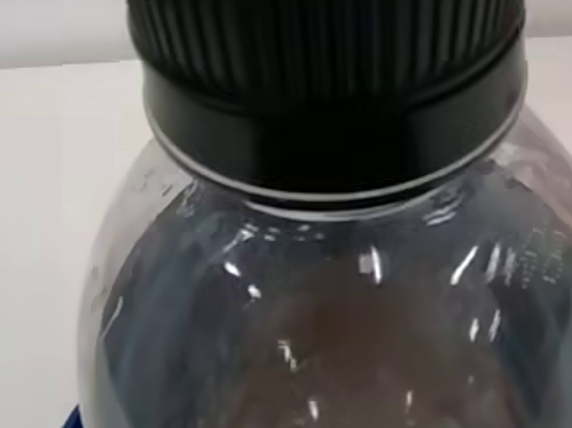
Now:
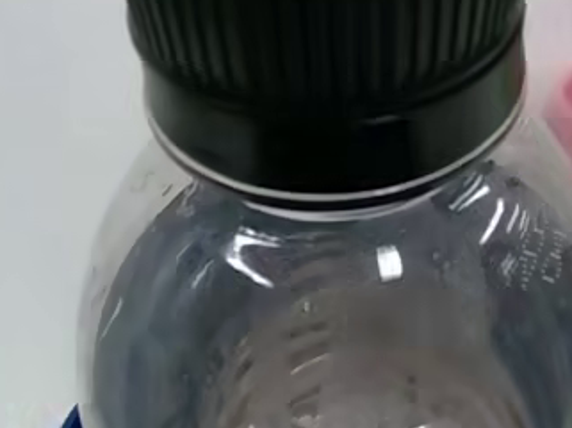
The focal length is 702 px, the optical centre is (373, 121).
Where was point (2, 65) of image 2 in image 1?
out of view
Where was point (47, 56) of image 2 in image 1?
out of view
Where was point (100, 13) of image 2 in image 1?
out of view
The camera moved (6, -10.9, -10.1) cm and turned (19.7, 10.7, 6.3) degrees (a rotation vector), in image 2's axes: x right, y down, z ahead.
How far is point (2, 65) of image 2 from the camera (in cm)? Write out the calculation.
Same point in image 1: out of view, so can't triangulate
Estimated depth ≈ 35.0 cm
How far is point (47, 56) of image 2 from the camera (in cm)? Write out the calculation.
Same point in image 1: out of view, so can't triangulate
Estimated depth ≈ 35.4 cm
